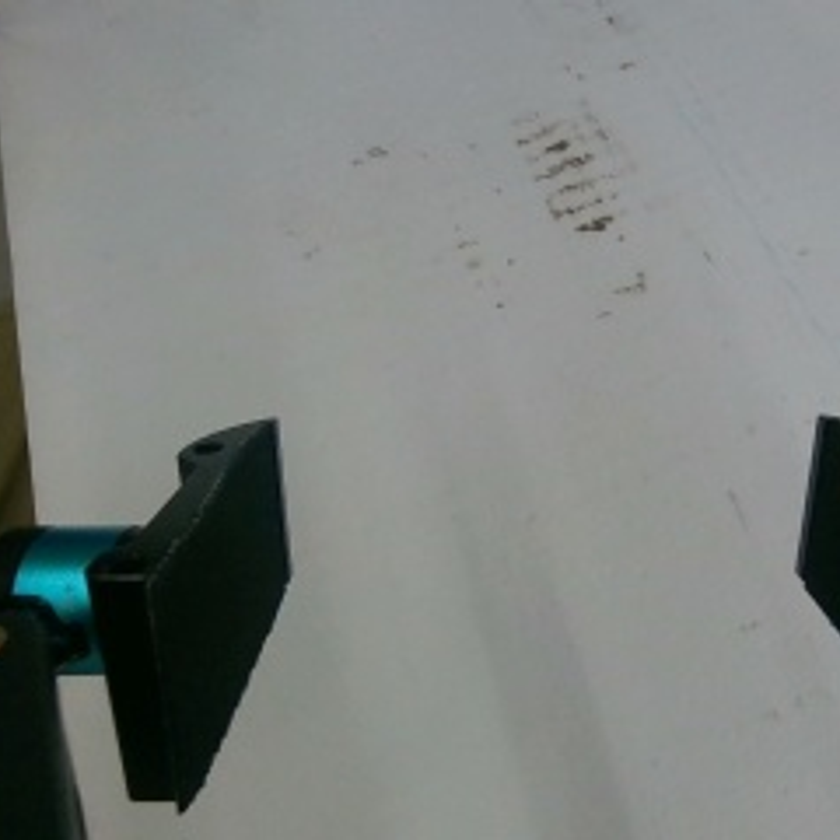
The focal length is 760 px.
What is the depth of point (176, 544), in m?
0.072
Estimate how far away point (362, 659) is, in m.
0.248
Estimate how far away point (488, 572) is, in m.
0.259
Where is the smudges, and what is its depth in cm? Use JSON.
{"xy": [572, 176], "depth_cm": 32.9}
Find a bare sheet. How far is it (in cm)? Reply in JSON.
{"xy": [544, 526], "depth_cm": 26.5}
